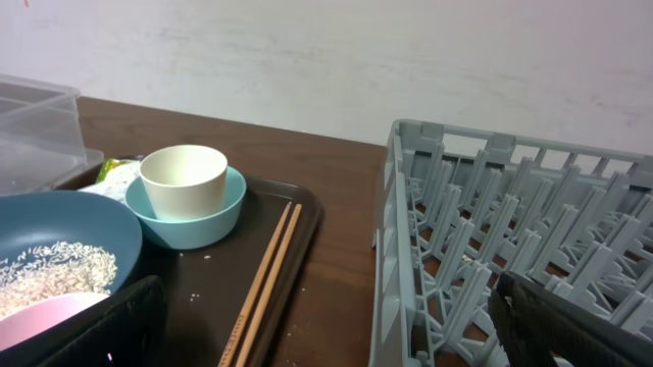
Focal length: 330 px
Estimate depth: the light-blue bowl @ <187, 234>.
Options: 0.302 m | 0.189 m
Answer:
0.302 m
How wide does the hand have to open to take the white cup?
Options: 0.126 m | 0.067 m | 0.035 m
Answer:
0.067 m
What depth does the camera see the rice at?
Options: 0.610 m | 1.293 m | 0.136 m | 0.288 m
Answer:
0.288 m
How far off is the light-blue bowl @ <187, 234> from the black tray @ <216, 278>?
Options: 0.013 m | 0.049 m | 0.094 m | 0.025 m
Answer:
0.049 m
